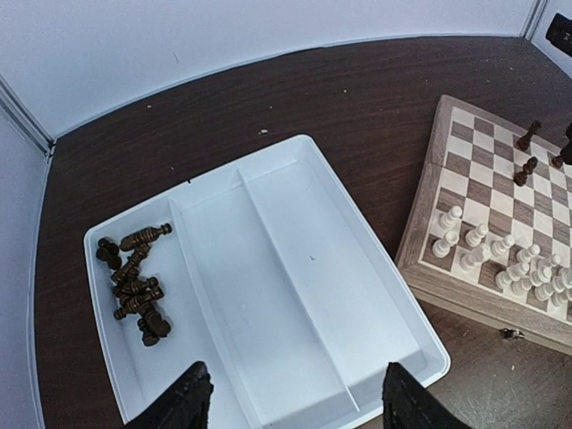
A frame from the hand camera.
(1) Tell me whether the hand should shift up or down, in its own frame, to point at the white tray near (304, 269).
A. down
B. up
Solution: A
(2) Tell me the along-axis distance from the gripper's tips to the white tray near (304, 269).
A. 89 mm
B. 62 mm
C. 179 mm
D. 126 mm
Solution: C
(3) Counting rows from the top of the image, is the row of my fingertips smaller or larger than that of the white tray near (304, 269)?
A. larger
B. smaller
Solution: A
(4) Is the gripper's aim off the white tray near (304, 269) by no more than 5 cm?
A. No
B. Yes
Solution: A
